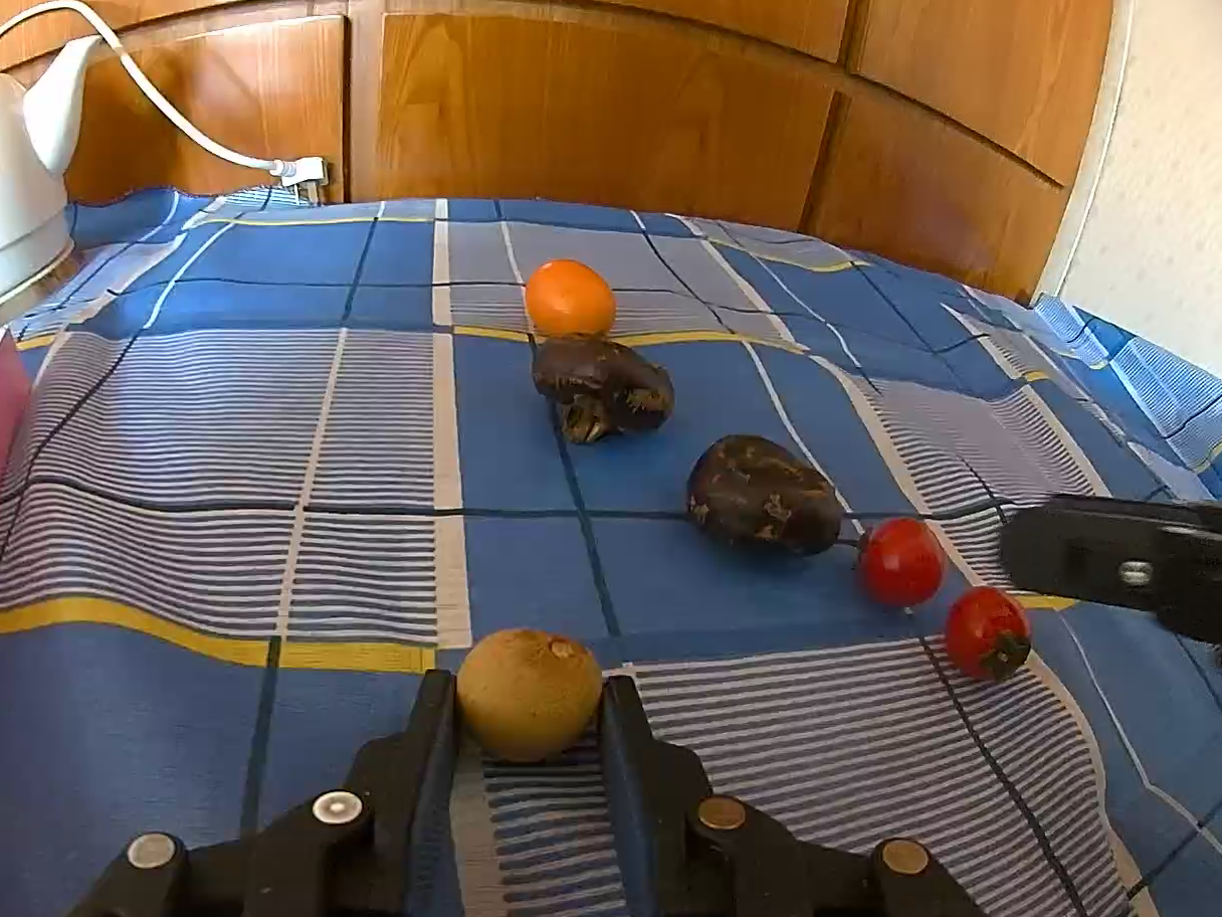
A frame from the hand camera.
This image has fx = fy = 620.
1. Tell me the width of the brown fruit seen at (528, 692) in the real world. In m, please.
0.026
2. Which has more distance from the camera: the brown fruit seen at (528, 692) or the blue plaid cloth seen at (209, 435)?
blue plaid cloth
